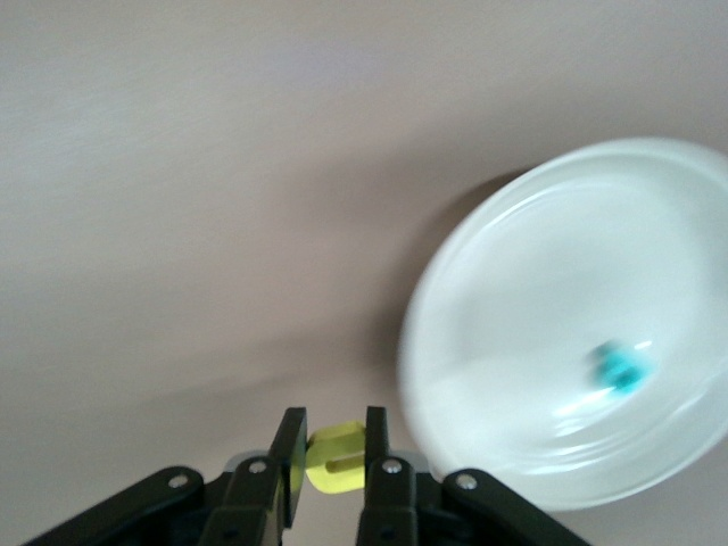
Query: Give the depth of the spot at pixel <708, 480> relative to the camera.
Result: 279 mm.
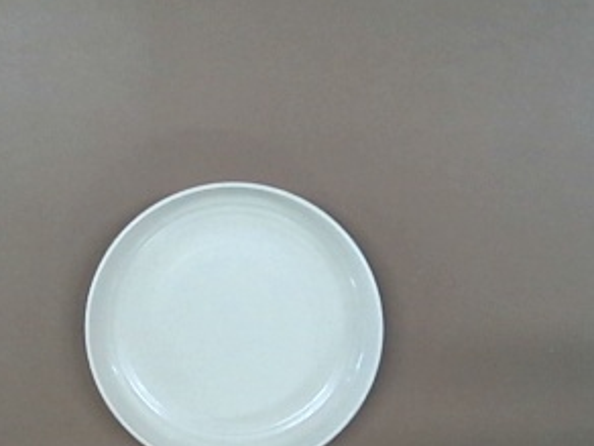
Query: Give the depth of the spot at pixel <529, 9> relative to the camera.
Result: 536 mm.
